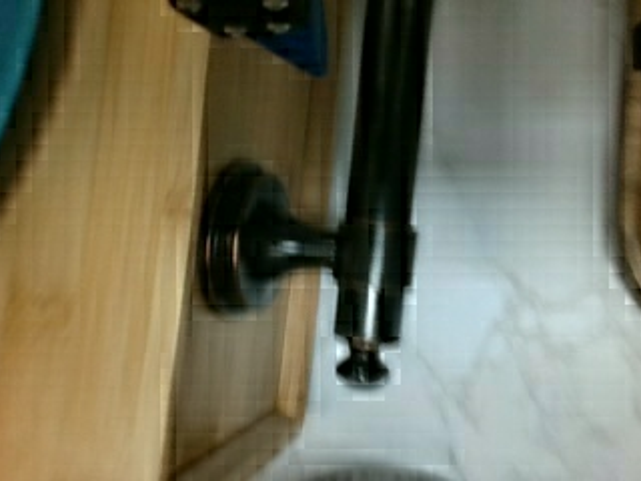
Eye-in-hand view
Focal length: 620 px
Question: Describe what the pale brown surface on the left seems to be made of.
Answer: It seems to be made of wood, with a visible grain.

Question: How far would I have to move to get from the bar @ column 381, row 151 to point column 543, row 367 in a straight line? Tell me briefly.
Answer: About 12.9 centimetres, straight-line.

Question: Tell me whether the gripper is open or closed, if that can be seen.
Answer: Can't tell from this view.

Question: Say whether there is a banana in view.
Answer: No, there isn't.

